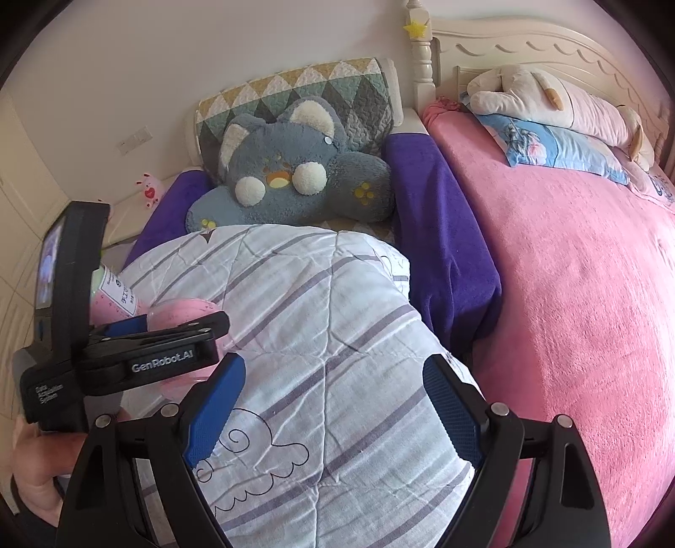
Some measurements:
How far does point 320,342 lie from the point of view of this shot in cm? Digits only.
20.0

How far does point 371,404 lie from the point of view of this shot in cm? Digits only.
16.7

How far does point 195,315 lie from the point of view of this shot in cm? Digits only.
18.0

How far does point 211,92 lie from the point of view of this shot in cm? Digits only.
73.7

How far does point 469,289 lie from the point of view of this shot in cm? Digits only.
37.3

How far does point 468,144 lie from the point of view of this shot in cm? Digits only.
58.0

